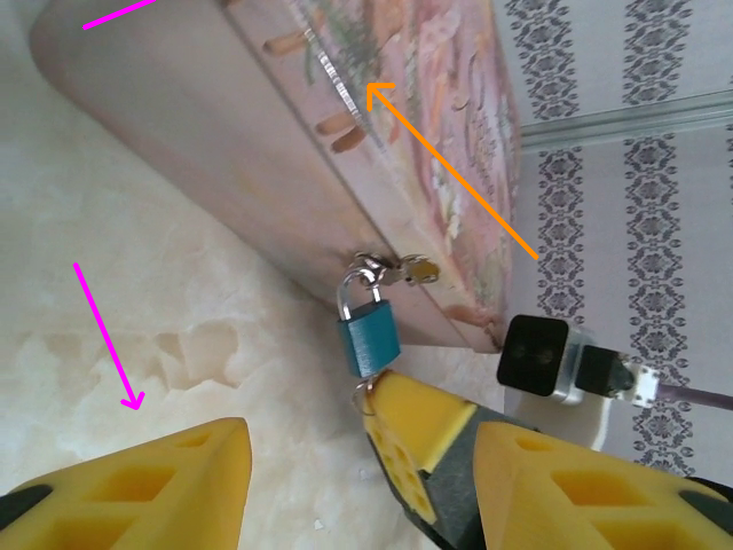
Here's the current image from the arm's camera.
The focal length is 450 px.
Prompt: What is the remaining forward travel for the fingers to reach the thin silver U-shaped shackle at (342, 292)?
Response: 9.1 cm.

